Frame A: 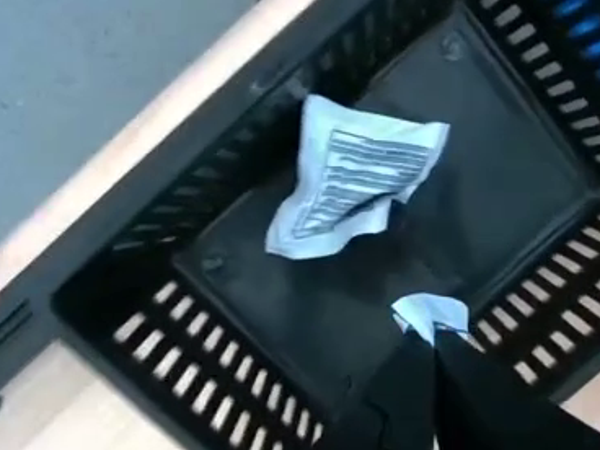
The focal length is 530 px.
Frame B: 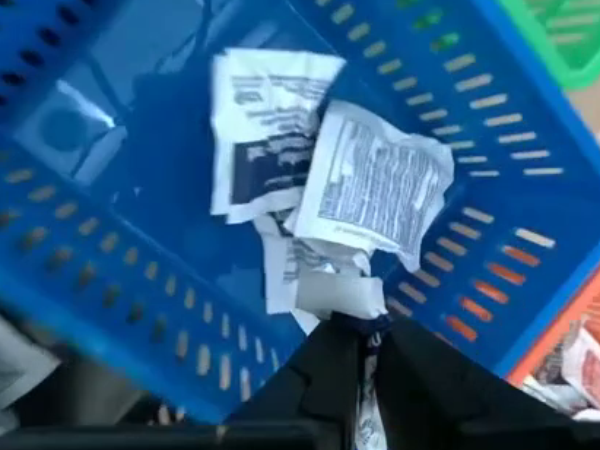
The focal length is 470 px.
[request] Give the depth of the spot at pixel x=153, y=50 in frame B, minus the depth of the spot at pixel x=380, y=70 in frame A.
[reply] -2.5 cm
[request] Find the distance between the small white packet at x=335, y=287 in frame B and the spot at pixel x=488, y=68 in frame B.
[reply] 6.7 cm
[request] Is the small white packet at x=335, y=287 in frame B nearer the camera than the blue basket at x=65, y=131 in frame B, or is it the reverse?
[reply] the small white packet
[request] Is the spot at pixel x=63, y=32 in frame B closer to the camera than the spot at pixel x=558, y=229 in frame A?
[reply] yes
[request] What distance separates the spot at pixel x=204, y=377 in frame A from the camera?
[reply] 14.9 cm
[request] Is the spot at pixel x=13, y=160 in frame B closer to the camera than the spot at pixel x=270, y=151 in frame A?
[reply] yes
